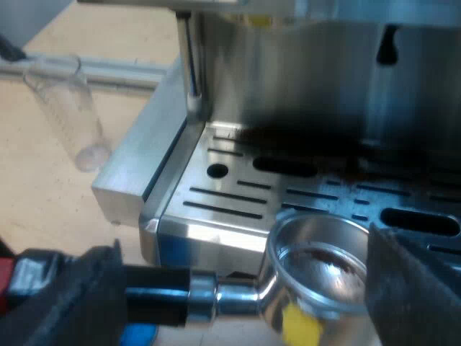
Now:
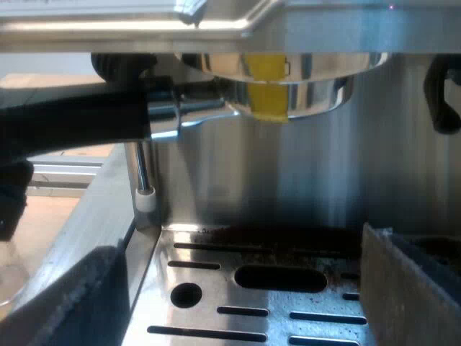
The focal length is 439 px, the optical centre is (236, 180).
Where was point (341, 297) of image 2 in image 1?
[324, 182]
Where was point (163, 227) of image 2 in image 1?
[207, 123]
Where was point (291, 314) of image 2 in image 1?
[286, 190]
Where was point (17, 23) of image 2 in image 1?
out of view
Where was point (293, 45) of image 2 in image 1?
[267, 12]
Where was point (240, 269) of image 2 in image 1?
[257, 158]
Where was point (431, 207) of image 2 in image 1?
[408, 124]
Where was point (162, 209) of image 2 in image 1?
[207, 110]
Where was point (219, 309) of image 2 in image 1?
[238, 182]
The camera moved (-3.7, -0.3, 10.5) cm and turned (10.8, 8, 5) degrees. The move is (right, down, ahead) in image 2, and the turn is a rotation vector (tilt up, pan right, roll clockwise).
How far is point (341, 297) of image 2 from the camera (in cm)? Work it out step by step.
Same point in image 1: (324, 182)
Lens distortion: small
With the camera's turn undone = (324, 182) rotated by (-10.8, -8, -5) degrees = (266, 260)
Parallax in x = 266 - 341 = -75 px
Pixels from centre = 266 - 236 = 30 px
Depth = (focal length * move right - pixels from centre * move ahead) / parallax = (439 * (-3.7) - 30 * 10.5) / (-75) = (-1624.3 - 315) / (-75) = -1939.3 / (-75) = 25.9 cm
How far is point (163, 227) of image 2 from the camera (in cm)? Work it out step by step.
Same point in image 1: (207, 123)
Lens distortion: small
With the camera's turn undone = (207, 123) rotated by (-10.8, -8, -5) degrees = (143, 211)
Parallax in x = 143 - 163 = -20 px
Pixels from centre = 143 - 236 = -93 px
Depth = (focal length * move right - pixels from centre * move ahead) / parallax = (439 * (-3.7) - (-93) * 10.5) / (-20) = (-1624.3 - (-976.5)) / (-20) = -647.8 / (-20) = 32.4 cm
